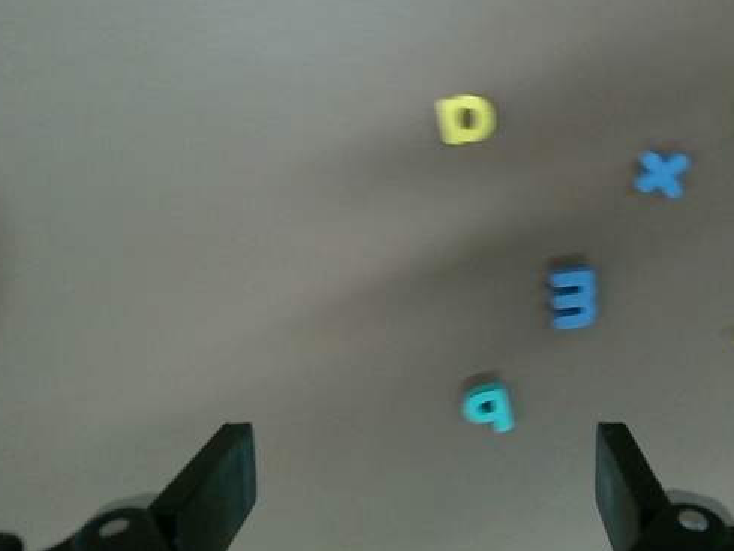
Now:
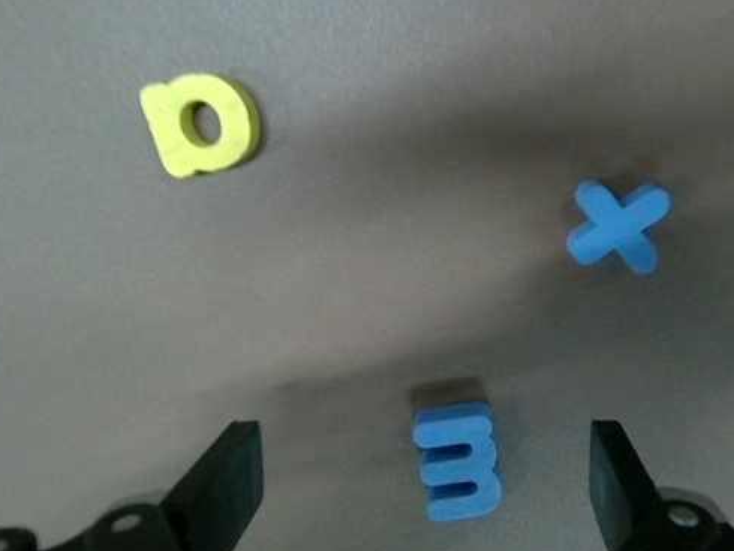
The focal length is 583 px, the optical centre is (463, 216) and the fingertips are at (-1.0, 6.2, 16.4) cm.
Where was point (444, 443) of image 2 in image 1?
[566, 285]
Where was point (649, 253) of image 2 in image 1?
[677, 188]
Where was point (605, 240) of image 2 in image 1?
[654, 180]
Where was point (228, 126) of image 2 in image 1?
[479, 121]
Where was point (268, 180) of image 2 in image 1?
[496, 144]
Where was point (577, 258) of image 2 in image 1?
[640, 188]
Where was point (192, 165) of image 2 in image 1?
[457, 138]
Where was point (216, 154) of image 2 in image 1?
[474, 134]
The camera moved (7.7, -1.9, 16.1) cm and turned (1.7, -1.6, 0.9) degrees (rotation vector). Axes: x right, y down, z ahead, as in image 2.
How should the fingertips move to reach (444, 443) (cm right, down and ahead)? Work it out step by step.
In image 1: (566, 285)
Lens distortion: small
Without the rotation = (566, 285) rotated by (-1.7, 1.6, -0.9) degrees = (585, 301)
Disparity in y = 301 - 443 = -142 px
Pixels from centre = 301 - 216 = 85 px
Depth = (focal length * move down - pixels from centre * move ahead) / disparity = (583 * (-1.9) - 85 * 16.1) / (-142) = (-1107.7 - 1368.5) / (-142) = -2476.2 / (-142) = 17.4 cm
Right of the camera = (x - centre x) * depth / focal length = (444 - 463) * 17.4 / 583 = -0.6 cm
Down from the camera = (y - centre y) * depth / focal length = (443 - 216) * 17.4 / 583 = 6.8 cm
Offset = (right, down, depth) - fingertips = (-0.6, 6.8, 17.4) - (-1.0, 6.2, 16.4) = (0.4, 0.6, 1.0) cm
Between the fingers? maybe
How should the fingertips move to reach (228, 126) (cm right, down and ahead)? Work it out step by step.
In image 1: (479, 121)
Lens distortion: small
Without the rotation = (479, 121) rotated by (-1.7, 1.6, -0.9) degrees = (494, 138)
Disparity in x = 494 - 228 = 266 px
Pixels from centre = 494 - 463 = 31 px
Depth = (focal length * move right - pixels from centre * move ahead) / disparity = (583 * 7.7 - 31 * 16.1) / 266 = (4489.1 - 499.1) / 266 = 3990 / 266 = 15.0 cm
Right of the camera = (x - centre x) * depth / focal length = (228 - 463) * 15.0 / 583 = -6.0 cm
Down from the camera = (y - centre y) * depth / focal length = (126 - 216) * 15.0 / 583 = -2.3 cm
Offset = (right, down, depth) - fingertips = (-6.0, -2.3, 15.0) - (-1.0, 6.2, 16.4) = (-5.0, -8.5, -1.4) cm
Between the fingers? no
